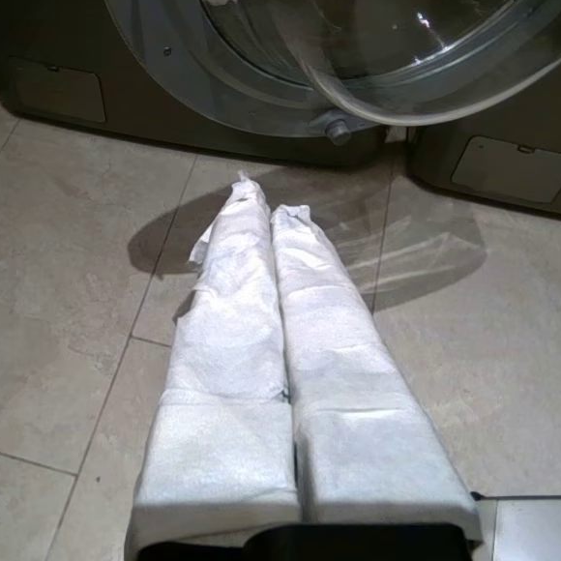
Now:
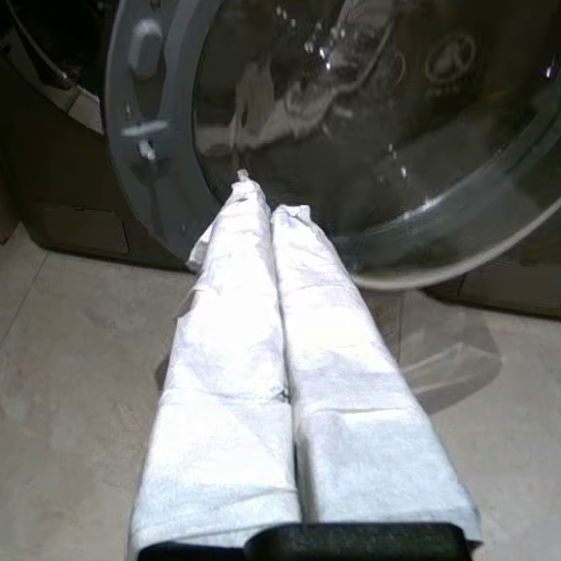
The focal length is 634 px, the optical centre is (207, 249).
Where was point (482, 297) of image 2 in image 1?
[473, 187]
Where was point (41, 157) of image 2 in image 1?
[13, 2]
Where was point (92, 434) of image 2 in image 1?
[59, 302]
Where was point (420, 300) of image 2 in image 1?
[408, 188]
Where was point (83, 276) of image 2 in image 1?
[56, 146]
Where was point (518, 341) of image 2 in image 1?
[505, 235]
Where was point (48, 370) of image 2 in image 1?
[16, 238]
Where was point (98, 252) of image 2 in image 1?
[73, 121]
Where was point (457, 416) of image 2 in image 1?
[438, 303]
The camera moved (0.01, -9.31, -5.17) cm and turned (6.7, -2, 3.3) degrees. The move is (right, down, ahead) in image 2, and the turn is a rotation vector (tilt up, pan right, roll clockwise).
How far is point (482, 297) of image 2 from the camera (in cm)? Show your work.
Same point in image 1: (473, 187)
Lens distortion: small
Corrected for the turn = (473, 187) rotated by (-6.7, 2, -3.3) degrees = (496, 245)
Disparity in y = 245 − 297 = -52 px
Pixels from centre = 245 − 249 = -4 px
Depth = (focal length × move down − pixels from centre × move ahead) / disparity = (634 × (-9.31) − (-4) × (-5.17)) / (-52) = (-5902.54 − 20.68) / (-52) = -5923.22 / (-52) = 113.9 cm
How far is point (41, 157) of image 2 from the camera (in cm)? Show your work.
Same point in image 1: (13, 2)
Lens distortion: small
Corrected for the turn = (13, 2) rotated by (-6.7, 2, -3.3) degrees = (32, 96)
Disparity in y = 96 − 157 = -61 px
Pixels from centre = 96 − 249 = -153 px
Depth = (focal length × move down − pixels from centre × move ahead) / disparity = (634 × (-9.31) − (-153) × (-5.17)) / (-61) = (-5902.54 − 791.01) / (-61) = -6693.55 / (-61) = 109.7 cm
